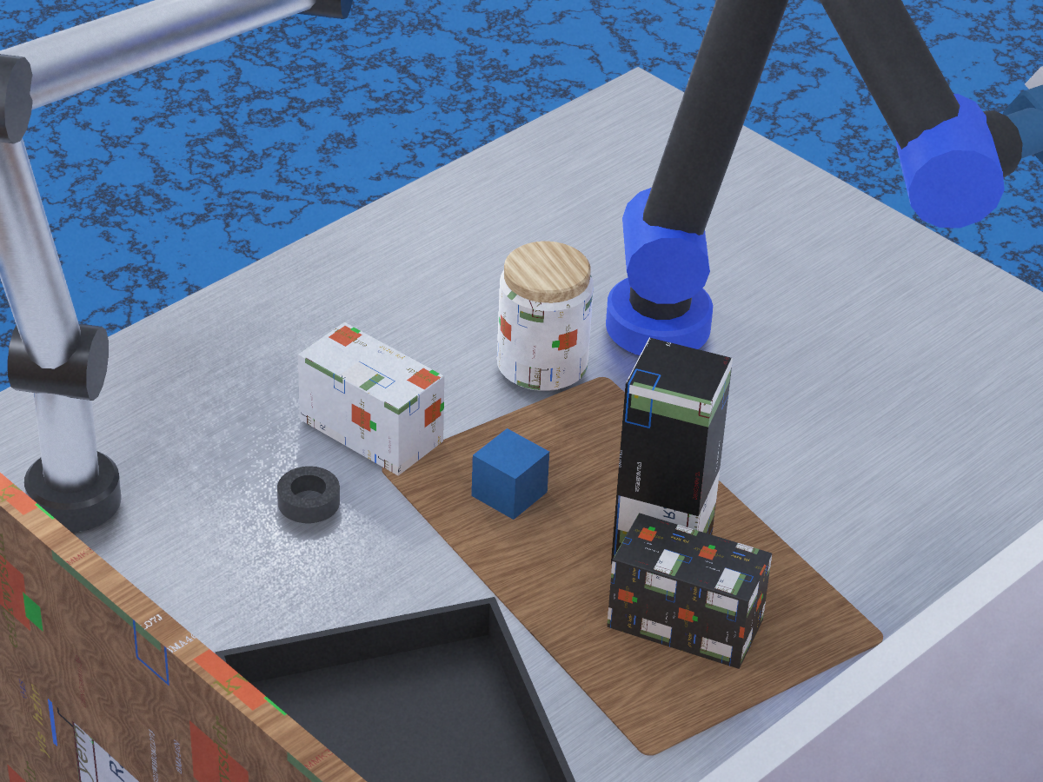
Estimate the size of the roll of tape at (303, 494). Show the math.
True size ≈ 5.5 cm
Endpoints: (277, 494), (339, 494)
Apparent size = 339 - 277 = 62 px
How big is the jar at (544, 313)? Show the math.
True size ≈ 14.3 cm
Endpoints: (541, 390), (548, 241)
Apparent size = √((548 - 541)² + (390 - 241)²) = 149 px
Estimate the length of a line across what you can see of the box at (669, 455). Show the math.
True size ≈ 8.9 cm
Endpoints: (621, 450), (719, 461)
Apparent size = √((719 - 621)² + (461 - 450)²) = 99 px
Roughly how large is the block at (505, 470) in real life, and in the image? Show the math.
True size ≈ 7.6 cm
Endpoints: (475, 453), (544, 493)
Apparent size = √((544 - 475)² + (493 - 453)²) = 80 px
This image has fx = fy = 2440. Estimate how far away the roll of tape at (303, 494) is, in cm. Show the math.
Depth = focal length × true size / apparent size = 2440 × 5.5 / 62 = 216.5 cm
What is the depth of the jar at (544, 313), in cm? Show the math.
Depth = focal length × true size / apparent size = 2440 × 14.3 / 149 = 234.2 cm
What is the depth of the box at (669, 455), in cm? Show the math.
Depth = focal length × true size / apparent size = 2440 × 8.9 / 99 = 219.4 cm
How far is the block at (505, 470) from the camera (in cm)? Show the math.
Depth = focal length × true size / apparent size = 2440 × 7.6 / 80 = 231.8 cm
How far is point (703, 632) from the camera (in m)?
2.06
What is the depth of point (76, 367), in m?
2.06
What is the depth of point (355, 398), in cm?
222.8
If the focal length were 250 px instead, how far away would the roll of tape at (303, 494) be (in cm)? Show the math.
Depth = focal length × true size / apparent size = 250 × 5.5 / 62 = 22.2 cm
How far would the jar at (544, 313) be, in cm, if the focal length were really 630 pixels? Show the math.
Depth = focal length × true size / apparent size = 630 × 14.3 / 149 = 60.5 cm
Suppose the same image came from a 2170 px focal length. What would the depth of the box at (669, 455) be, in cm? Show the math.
Depth = focal length × true size / apparent size = 2170 × 8.9 / 99 = 195.1 cm
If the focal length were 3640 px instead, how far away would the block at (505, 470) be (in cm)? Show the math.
Depth = focal length × true size / apparent size = 3640 × 7.6 / 80 = 345.8 cm
